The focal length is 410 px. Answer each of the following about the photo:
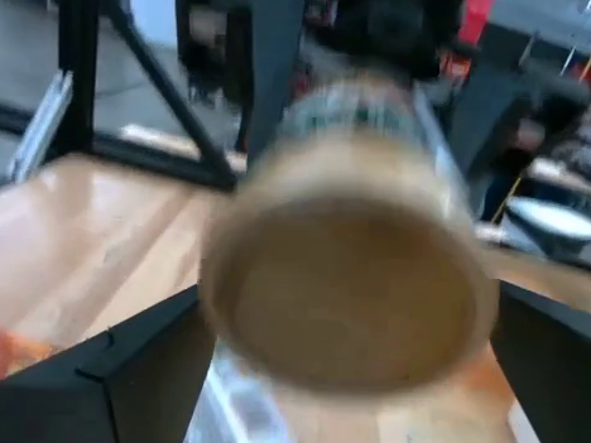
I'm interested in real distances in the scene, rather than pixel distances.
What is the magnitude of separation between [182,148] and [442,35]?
54.8cm

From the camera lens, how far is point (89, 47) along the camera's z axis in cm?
53.6

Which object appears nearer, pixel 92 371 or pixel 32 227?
pixel 92 371

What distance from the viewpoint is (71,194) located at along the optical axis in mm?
489

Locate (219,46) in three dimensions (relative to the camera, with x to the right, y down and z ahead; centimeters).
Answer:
(-3.5, -8.1, 19.0)

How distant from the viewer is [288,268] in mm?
79

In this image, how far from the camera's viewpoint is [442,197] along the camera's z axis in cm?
7.0

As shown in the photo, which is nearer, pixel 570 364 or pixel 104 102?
pixel 570 364

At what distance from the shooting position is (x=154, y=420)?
0.244 feet

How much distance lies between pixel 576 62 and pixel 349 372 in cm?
534.1

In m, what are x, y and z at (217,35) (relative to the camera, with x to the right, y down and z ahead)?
(-0.035, -0.084, 0.187)

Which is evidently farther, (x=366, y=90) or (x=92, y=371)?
(x=366, y=90)

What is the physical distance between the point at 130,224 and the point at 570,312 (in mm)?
457

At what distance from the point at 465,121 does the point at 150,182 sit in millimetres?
495

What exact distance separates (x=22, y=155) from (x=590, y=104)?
22.29 inches

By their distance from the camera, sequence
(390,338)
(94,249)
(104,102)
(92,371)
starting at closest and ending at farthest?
(92,371) → (390,338) → (94,249) → (104,102)

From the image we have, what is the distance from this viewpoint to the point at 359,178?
67 millimetres

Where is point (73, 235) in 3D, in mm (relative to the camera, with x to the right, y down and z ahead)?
(-225, 14, 421)

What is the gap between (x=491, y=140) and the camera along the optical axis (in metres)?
0.163

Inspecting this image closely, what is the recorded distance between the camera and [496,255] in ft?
1.709

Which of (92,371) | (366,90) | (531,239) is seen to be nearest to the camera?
(92,371)

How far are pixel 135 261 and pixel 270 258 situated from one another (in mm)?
367

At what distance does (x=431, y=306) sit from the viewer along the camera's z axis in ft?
0.258
